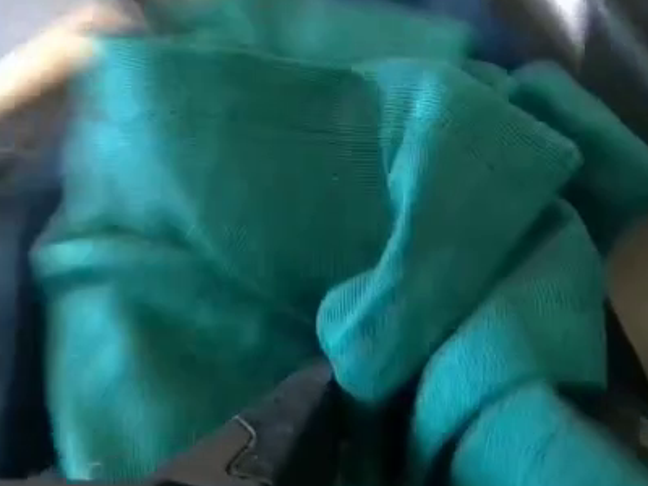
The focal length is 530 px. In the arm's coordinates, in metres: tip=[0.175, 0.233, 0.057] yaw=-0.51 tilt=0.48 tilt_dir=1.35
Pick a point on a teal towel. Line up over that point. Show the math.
Teal towel: pixel (353, 200)
Going straight down, the gripper lands at: (430, 379)
Gap right in the picture ≈ -0.015 m
Gap up in the picture ≈ 0.037 m
Picture right, in the arm's axes = (cos(yaw), sin(yaw)) = (cos(-0.51), sin(-0.51)) = (0.873, -0.488)
Picture up, in the arm's axes = (-sin(yaw), cos(yaw)) = (0.488, 0.873)
Move = gap right × picture right + gap up × picture up = -0.015 × (0.873, -0.488) + 0.037 × (0.488, 0.873) = (0.005, 0.040) m
Goal = tip + move = (0.175, 0.233) + (0.005, 0.040) = (0.180, 0.273) m
Length of the move = √(0.005² + 0.040²) = 0.040 m
Lined up before moving (within 0.02 m)? 0.040 ≥ 0.02, so no
